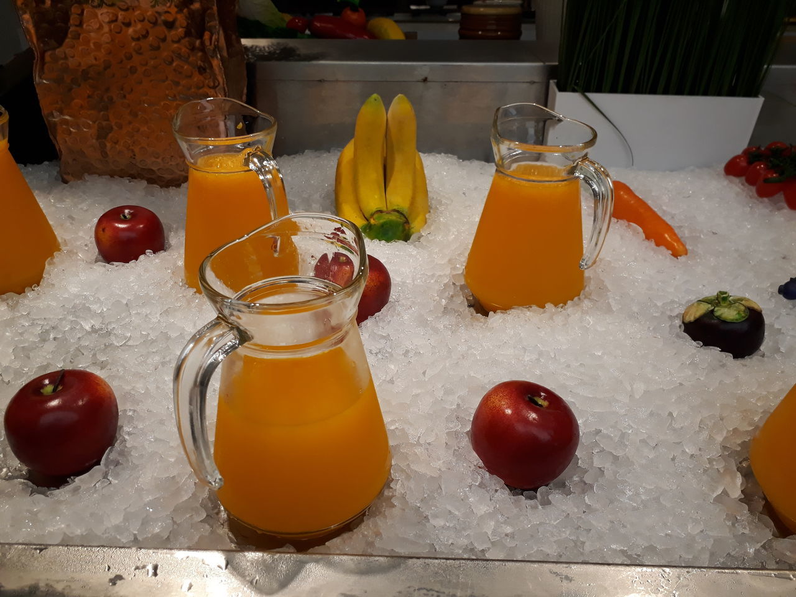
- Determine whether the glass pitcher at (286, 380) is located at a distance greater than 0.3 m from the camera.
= Yes
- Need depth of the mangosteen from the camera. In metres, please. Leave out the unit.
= 0.64
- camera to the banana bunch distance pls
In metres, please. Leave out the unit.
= 0.87
